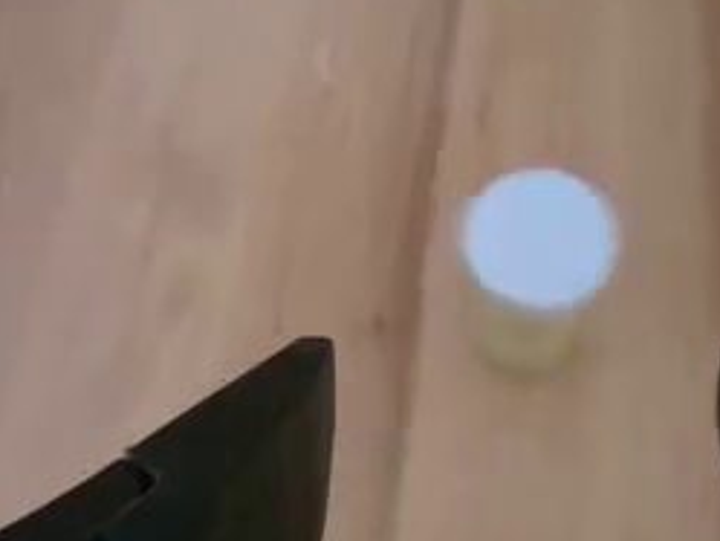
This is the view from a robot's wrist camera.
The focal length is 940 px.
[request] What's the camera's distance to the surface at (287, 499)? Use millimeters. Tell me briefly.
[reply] Measured from the camera, the surface at (287, 499) is 85 mm away.
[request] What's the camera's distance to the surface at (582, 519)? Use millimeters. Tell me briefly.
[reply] Measured from the camera, the surface at (582, 519) is 201 mm away.
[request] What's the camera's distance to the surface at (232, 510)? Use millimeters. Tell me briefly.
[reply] Measured from the camera, the surface at (232, 510) is 71 mm away.
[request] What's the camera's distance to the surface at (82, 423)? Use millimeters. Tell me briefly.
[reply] Measured from the camera, the surface at (82, 423) is 226 mm away.
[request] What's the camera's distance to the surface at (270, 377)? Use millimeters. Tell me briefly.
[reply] Measured from the camera, the surface at (270, 377) is 95 mm away.
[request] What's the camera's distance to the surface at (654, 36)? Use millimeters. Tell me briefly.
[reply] Measured from the camera, the surface at (654, 36) is 238 mm away.
